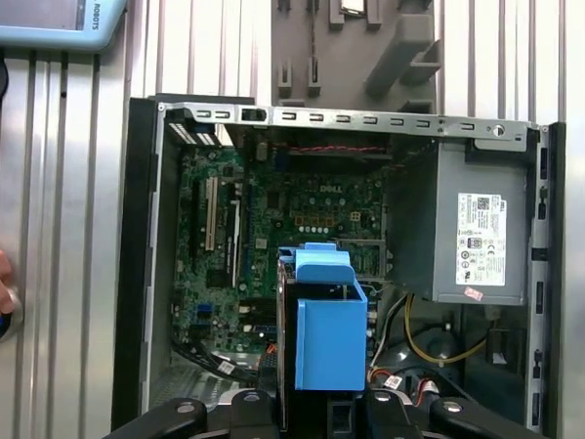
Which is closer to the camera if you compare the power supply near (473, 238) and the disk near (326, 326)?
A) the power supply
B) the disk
B) the disk

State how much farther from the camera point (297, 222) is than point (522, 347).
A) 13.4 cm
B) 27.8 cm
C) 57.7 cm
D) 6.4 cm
A) 13.4 cm

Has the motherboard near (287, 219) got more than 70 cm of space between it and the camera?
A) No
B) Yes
A) No

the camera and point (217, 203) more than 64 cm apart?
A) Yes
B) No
B) No

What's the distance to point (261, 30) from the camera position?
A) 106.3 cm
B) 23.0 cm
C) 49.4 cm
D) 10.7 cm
C) 49.4 cm

